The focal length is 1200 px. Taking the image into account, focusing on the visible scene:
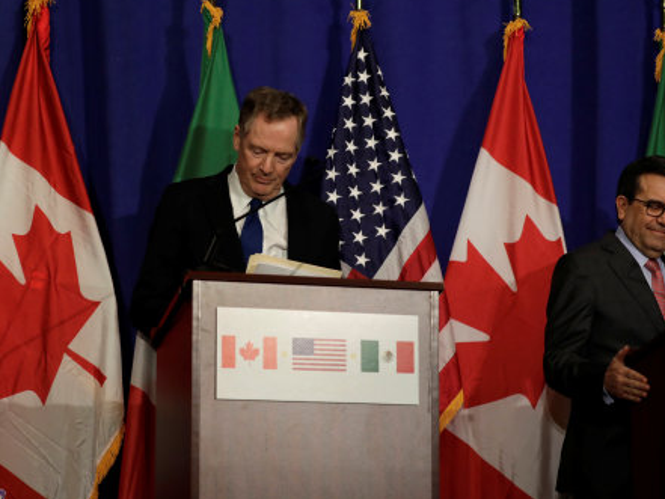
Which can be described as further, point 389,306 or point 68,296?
point 68,296

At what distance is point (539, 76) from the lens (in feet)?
16.7

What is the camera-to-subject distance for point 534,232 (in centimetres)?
475

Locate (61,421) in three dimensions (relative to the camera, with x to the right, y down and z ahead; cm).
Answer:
(-95, 60, 416)

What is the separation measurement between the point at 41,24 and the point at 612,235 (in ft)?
7.34

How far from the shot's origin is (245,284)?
271cm

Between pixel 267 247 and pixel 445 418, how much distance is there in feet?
3.56

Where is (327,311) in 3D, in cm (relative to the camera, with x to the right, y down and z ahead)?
(-1, 14, 274)

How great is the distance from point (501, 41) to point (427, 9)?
34 cm

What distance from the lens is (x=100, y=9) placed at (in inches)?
187

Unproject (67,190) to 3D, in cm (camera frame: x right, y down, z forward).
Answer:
(-99, -22, 444)

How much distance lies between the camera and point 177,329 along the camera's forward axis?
2.96 meters

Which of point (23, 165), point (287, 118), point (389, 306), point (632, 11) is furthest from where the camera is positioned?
point (632, 11)

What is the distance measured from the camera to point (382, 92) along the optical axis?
188 inches

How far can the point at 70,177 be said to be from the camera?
4450mm

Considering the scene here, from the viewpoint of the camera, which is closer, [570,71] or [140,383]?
[140,383]

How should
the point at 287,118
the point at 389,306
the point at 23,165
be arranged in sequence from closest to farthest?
the point at 389,306 < the point at 287,118 < the point at 23,165

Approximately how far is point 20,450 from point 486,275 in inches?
73.4

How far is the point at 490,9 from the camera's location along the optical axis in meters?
5.10

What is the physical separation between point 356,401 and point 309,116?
234 centimetres

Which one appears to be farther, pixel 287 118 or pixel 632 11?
pixel 632 11

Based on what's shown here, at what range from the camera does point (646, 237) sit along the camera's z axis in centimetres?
398

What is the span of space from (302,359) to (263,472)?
0.27 meters
